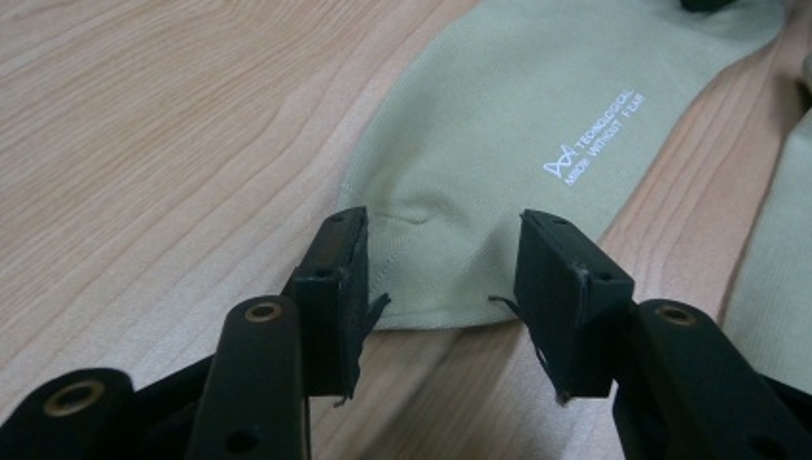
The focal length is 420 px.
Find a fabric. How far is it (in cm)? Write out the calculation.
Position in the image: (523, 121)
Opposite edges: (437, 38), (624, 203)
Size in the image = √((624 − 437)² + (203 − 38)²) = 249 px
Real size ≈ 8.0 cm
Distance from the camera = focal length × real size ÷ size in the image = 420 × 8.0 ÷ 249 = 13.5 cm
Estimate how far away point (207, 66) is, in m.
0.138
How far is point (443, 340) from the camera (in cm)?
10.6
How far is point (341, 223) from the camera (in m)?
0.088
